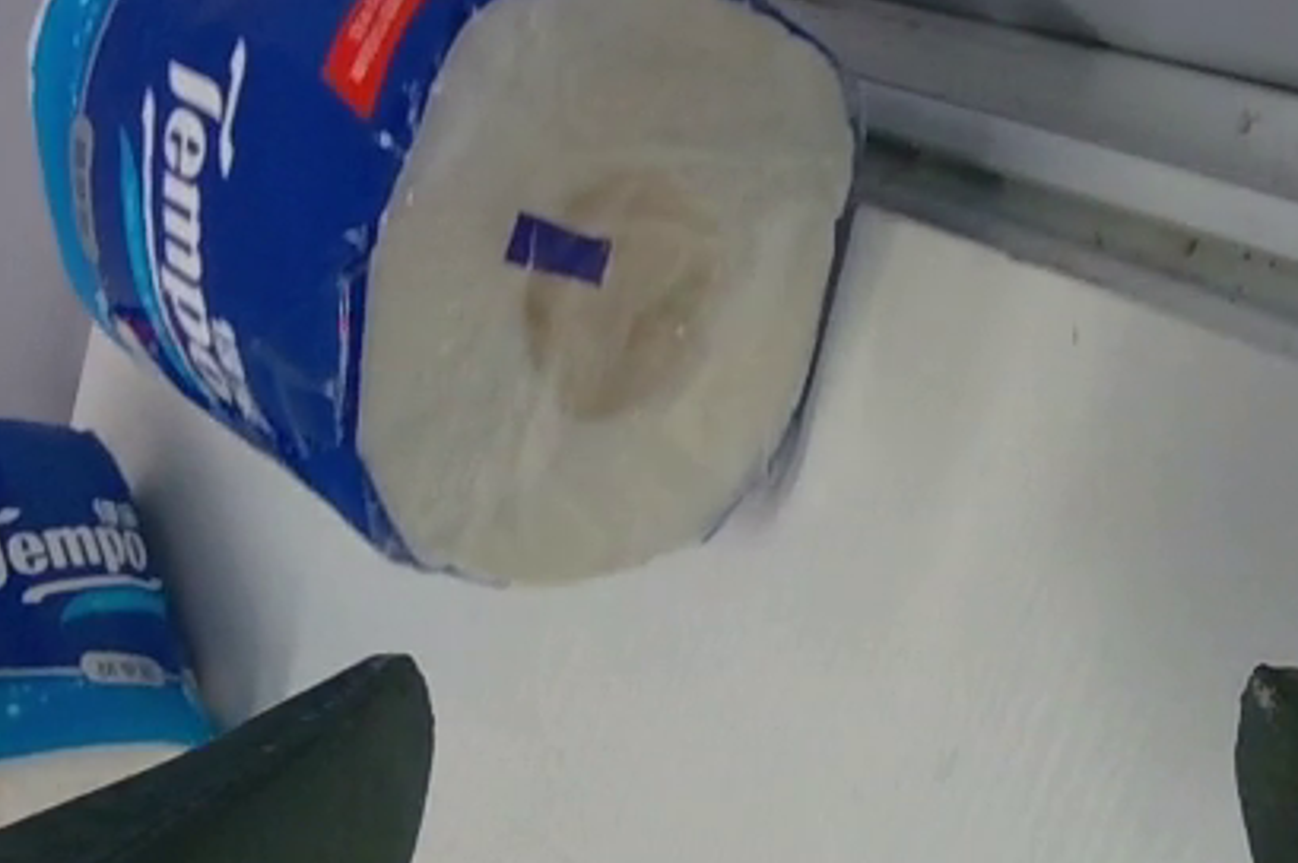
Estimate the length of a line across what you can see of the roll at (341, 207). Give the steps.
Physical size ~ 14.0 cm
Endpoints: (40, 132), (821, 329)
Size in the image = sqrt((821 - 40)**2 + (329 - 132)**2) = 805 px
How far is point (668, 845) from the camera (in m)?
0.29
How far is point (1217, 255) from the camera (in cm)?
23.2
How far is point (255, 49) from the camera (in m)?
0.20
